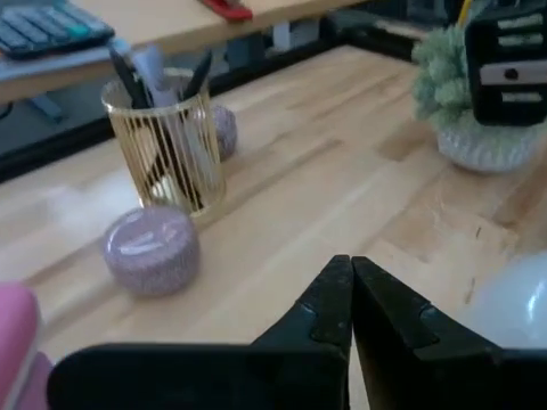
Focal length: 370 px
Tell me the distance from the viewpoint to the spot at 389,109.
Around 453 mm

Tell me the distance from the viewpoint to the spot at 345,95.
Around 489 mm

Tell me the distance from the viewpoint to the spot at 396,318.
Around 65 mm

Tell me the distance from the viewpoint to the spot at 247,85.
Around 520 mm

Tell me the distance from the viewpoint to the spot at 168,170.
Around 292 mm

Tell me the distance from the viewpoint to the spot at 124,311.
Around 250 mm

